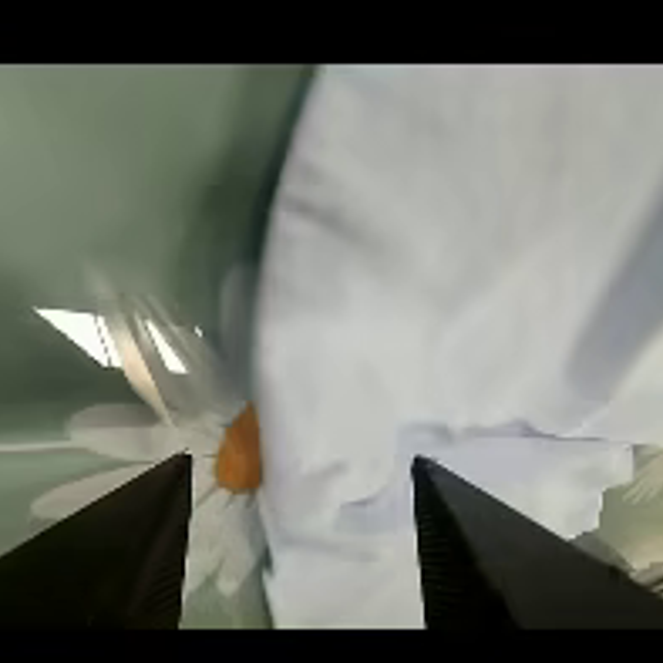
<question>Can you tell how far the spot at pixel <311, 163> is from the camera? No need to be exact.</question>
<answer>about 15 centimetres</answer>
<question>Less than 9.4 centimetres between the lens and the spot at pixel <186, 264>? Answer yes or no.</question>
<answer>no</answer>
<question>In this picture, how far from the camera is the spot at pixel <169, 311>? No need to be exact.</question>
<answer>about 15 centimetres</answer>
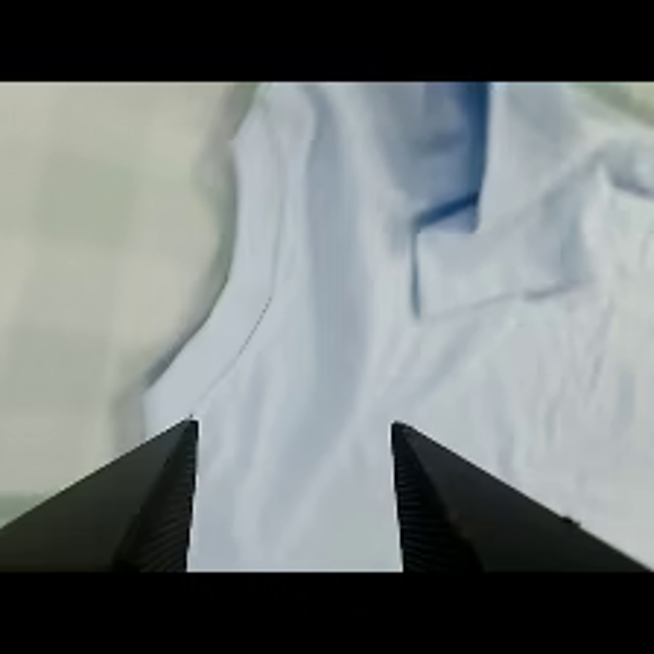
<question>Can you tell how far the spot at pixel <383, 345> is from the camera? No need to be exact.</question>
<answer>about 38 centimetres</answer>
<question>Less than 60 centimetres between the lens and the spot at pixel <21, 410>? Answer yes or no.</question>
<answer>yes</answer>
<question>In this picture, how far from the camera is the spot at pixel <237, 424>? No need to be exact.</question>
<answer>about 34 centimetres</answer>
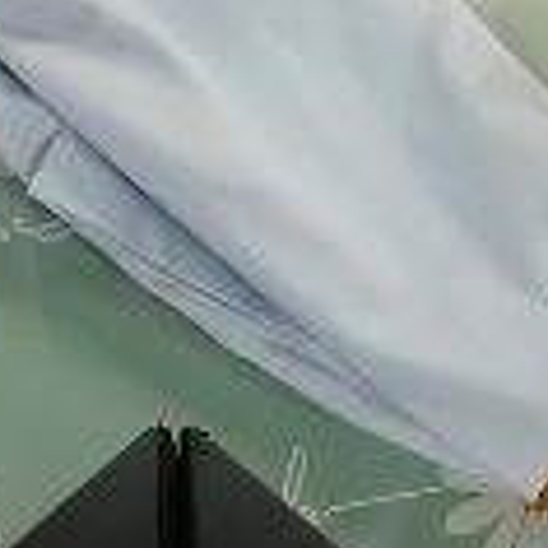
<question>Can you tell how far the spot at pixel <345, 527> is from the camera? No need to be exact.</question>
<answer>about 44 centimetres</answer>
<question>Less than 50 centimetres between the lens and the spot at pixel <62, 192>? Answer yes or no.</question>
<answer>yes</answer>
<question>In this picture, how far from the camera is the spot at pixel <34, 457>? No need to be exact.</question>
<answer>about 37 centimetres</answer>
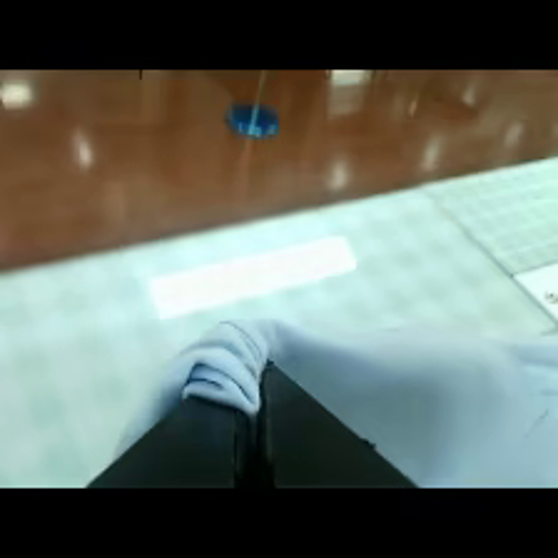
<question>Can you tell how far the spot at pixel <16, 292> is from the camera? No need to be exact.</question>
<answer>about 80 centimetres</answer>
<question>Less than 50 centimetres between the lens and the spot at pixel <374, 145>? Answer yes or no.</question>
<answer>no</answer>
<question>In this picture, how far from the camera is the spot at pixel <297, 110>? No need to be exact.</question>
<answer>about 123 centimetres</answer>
